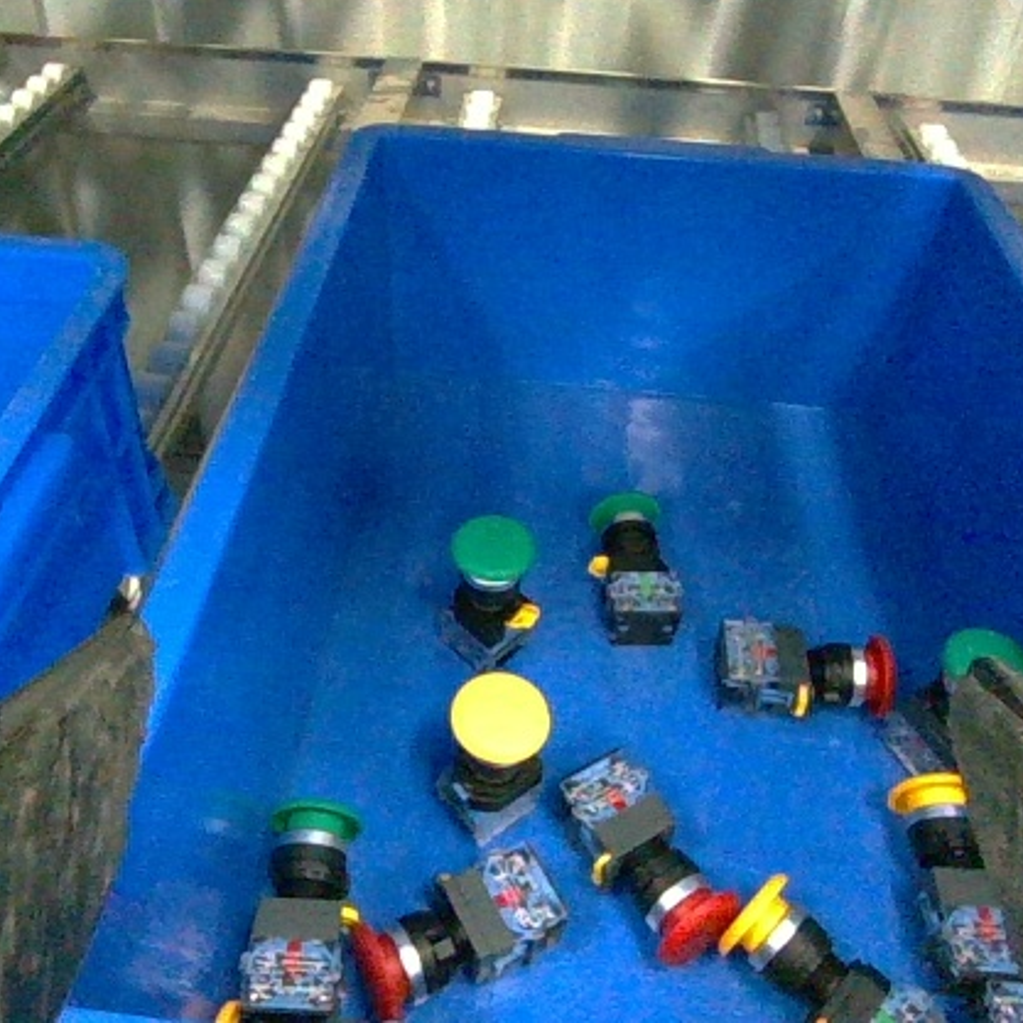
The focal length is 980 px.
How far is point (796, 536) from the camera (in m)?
0.575
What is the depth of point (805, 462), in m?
0.626
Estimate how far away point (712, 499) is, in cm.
59.7
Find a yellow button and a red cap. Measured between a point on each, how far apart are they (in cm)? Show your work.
Yellow button: pixel (499, 715), depth ≈ 41.0 cm
Red cap: pixel (695, 926), depth ≈ 36.9 cm
Gap across the image ≈ 10.1 cm
Depth gap = 41.0 - 36.9 = 4.1 cm
Straight-line distance = √(gap across the image² + depth gap²) = √(10.1² + 4.1²) = 10.9 cm
